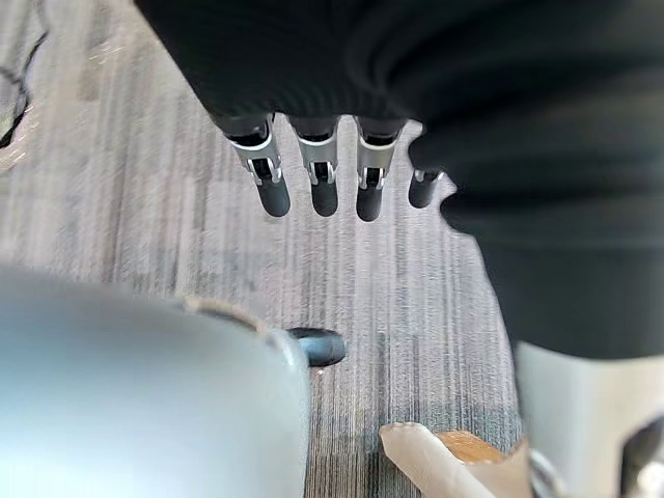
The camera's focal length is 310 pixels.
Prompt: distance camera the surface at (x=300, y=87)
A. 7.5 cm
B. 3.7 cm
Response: A.

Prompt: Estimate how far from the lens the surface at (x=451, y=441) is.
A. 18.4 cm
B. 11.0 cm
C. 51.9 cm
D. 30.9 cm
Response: C.

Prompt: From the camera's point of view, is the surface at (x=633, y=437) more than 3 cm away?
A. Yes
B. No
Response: A.

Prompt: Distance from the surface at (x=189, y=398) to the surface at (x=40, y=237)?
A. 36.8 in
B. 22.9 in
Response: B.

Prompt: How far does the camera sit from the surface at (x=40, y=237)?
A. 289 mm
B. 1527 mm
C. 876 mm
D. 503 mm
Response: D.

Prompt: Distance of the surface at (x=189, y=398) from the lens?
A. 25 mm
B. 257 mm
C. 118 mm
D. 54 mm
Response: C.

